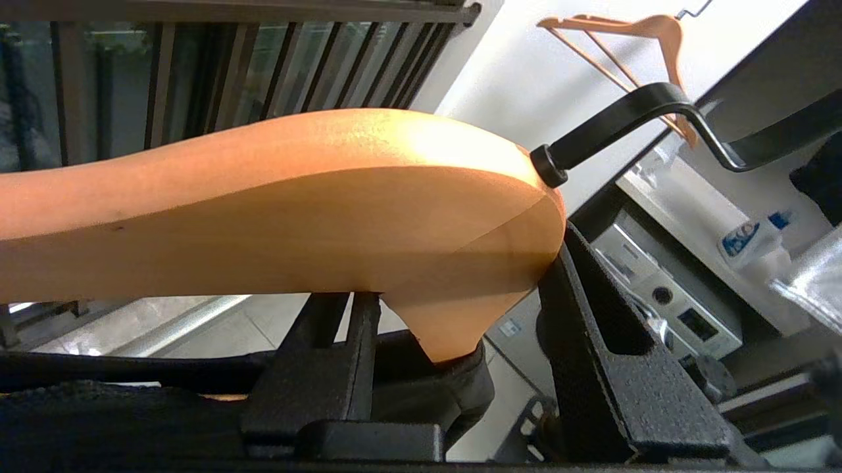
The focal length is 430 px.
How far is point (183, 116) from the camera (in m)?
0.814
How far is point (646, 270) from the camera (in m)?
1.361
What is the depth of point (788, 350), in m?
1.274
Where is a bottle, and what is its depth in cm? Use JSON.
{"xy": [752, 238], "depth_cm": 132.8}
